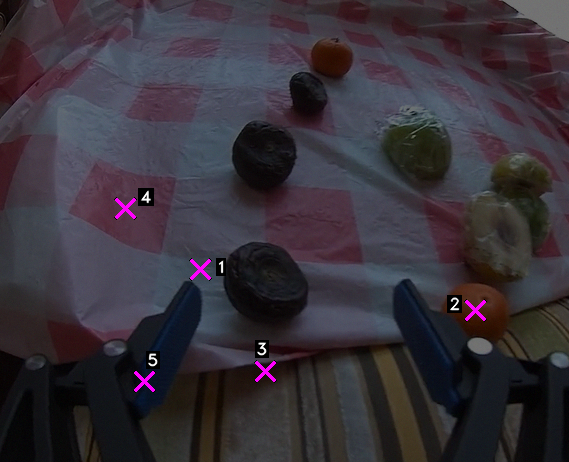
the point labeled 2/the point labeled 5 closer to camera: The point labeled 5.
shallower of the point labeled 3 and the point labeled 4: The point labeled 3.
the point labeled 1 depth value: 15.5 centimetres.
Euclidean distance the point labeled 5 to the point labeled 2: 15.1 centimetres.
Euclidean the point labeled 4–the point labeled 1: 5.8 centimetres.
